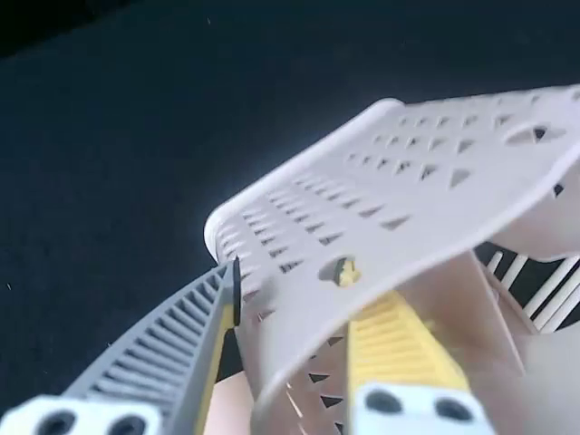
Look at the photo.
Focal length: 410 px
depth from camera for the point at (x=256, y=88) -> 29.8 centimeters
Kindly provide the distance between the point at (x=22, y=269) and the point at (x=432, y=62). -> 31.7 centimeters
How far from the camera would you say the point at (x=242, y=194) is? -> 27.7 centimeters
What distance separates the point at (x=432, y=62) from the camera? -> 29.3 centimeters
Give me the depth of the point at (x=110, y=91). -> 31.0 centimeters
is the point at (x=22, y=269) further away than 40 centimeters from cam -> nope
